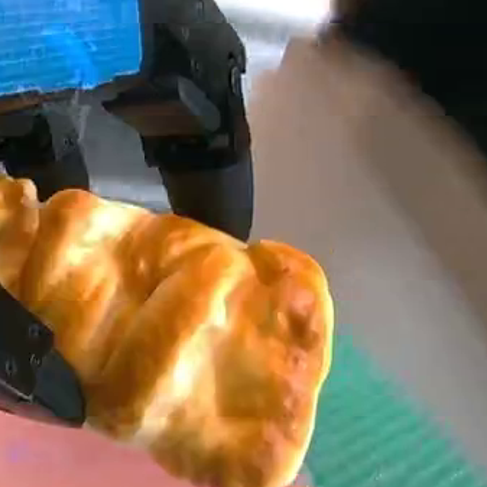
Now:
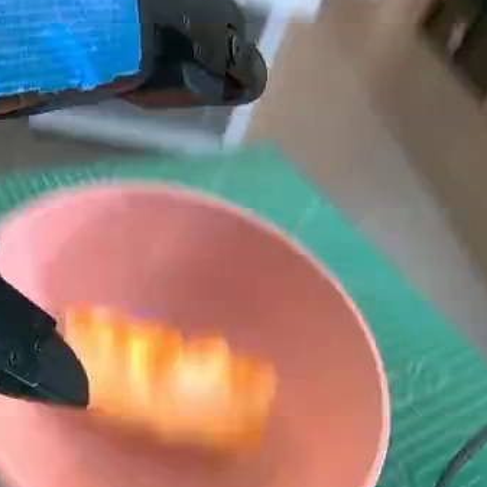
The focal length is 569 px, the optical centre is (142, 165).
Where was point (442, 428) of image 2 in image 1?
out of view
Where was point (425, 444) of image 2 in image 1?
out of view
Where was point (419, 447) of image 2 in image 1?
out of view
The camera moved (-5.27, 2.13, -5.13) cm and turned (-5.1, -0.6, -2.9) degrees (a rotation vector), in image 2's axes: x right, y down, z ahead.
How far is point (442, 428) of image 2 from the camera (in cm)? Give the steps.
Match in image 1: out of view, so can't triangulate
Estimated depth ≈ 36.2 cm
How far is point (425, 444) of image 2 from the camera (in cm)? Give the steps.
Match in image 1: out of view, so can't triangulate
Estimated depth ≈ 34.9 cm
